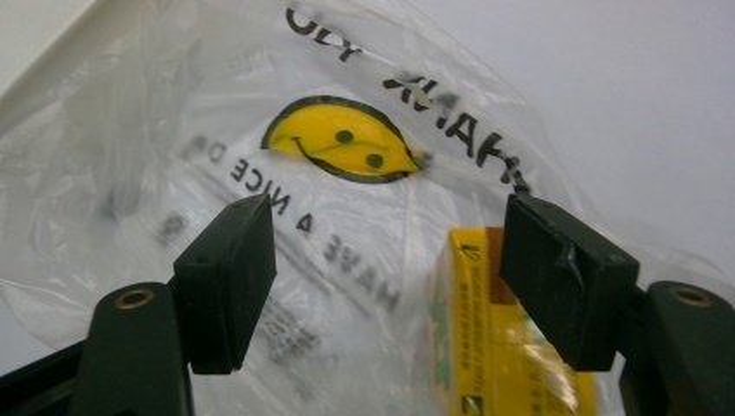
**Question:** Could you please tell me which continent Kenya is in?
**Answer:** Kenya is in Africa.

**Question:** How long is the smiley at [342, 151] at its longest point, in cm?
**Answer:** 10.5

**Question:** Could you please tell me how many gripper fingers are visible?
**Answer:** There are two gripper fingers visible.

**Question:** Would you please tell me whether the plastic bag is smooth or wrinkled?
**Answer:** Wrinkled and crumpled

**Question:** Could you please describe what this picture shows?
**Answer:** A black two-fingered gripper is positioned over a crinkled, see-through plastic bag with printed lettering and a cartoon face, with a mostly yellow package near the right finger.

